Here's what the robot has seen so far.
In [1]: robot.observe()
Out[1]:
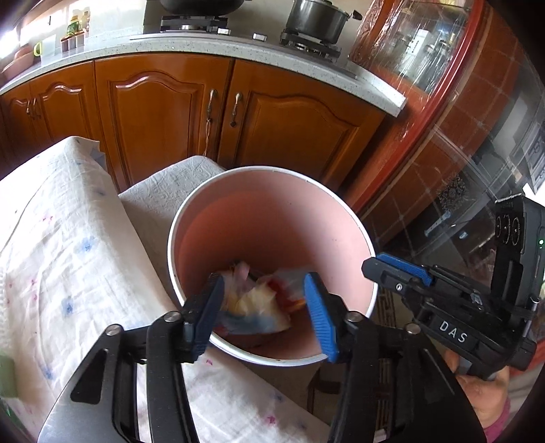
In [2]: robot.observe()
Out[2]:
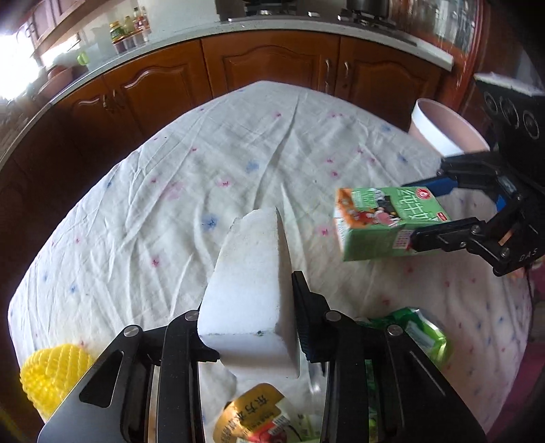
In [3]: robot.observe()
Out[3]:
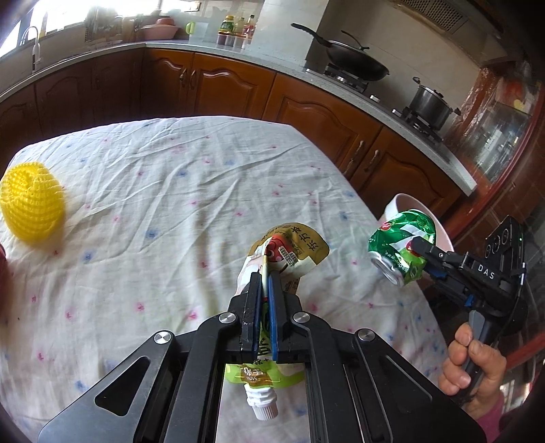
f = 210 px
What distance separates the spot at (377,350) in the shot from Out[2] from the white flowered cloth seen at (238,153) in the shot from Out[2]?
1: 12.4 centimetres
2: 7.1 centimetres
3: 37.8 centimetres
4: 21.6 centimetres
4
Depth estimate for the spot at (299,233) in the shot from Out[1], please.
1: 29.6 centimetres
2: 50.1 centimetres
1
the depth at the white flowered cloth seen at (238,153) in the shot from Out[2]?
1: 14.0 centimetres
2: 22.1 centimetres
2
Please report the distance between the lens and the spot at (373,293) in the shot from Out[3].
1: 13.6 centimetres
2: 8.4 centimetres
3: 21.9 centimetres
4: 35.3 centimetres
3
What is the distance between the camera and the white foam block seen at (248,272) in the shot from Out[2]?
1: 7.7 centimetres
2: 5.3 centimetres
1
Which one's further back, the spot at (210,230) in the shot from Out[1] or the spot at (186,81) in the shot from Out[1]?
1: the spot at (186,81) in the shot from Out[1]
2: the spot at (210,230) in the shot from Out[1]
1
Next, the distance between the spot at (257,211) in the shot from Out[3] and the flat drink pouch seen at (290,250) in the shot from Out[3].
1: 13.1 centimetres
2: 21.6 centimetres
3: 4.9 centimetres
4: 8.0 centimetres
1
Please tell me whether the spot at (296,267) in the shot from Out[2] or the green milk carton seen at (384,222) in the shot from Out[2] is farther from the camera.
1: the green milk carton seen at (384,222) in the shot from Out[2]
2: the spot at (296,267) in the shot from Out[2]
2
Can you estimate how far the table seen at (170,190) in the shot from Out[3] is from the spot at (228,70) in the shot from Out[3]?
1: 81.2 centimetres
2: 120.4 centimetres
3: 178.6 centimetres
1
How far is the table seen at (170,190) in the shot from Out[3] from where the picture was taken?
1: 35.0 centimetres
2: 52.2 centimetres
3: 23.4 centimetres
3
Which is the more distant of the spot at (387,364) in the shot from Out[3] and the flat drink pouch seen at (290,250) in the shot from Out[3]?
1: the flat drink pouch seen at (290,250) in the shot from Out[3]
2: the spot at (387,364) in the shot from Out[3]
1
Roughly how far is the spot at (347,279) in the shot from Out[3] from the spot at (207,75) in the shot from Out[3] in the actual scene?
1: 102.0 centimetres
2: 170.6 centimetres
1
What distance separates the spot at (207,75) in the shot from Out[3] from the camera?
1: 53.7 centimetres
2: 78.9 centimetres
2
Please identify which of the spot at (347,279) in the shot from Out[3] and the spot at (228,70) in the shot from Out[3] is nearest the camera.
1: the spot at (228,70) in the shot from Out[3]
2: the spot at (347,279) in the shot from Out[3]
2
